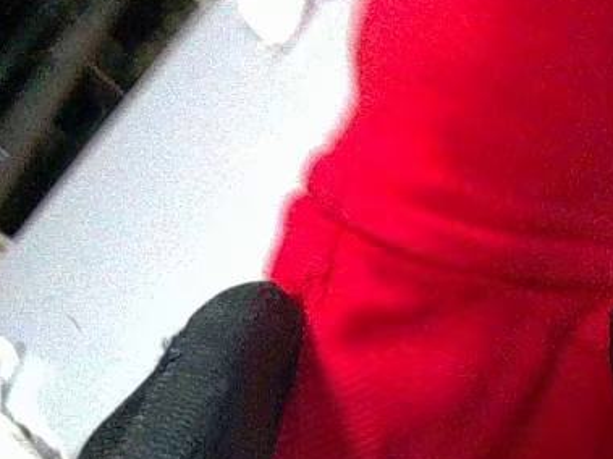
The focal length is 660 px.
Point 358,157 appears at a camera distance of 10.6 centimetres.
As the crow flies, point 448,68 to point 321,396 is 5.1 centimetres.
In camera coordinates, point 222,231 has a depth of 50.6 centimetres.
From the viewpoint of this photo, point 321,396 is 9.5 centimetres away.
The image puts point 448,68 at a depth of 9.5 centimetres.
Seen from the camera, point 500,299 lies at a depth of 9.8 centimetres.
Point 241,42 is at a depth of 72.5 centimetres.
